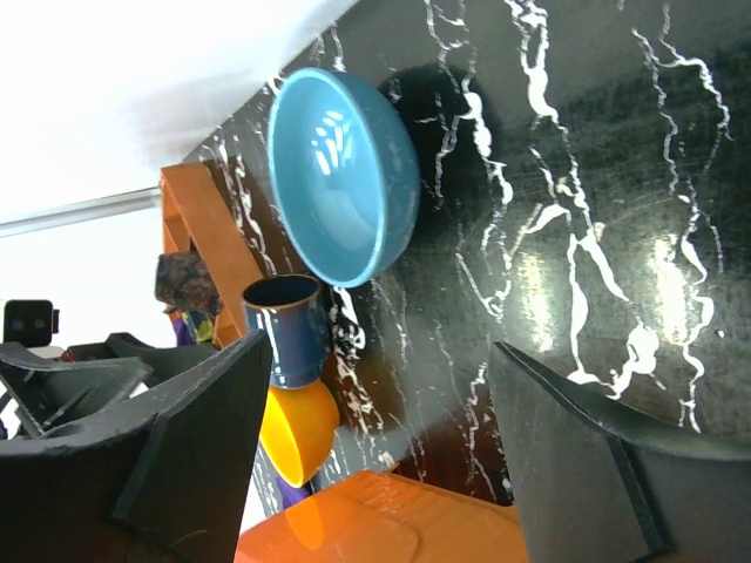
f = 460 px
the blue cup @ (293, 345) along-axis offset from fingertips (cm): 11.4
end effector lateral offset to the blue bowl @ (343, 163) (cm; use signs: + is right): -2.0
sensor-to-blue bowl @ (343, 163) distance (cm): 27.9
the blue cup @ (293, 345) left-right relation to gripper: left
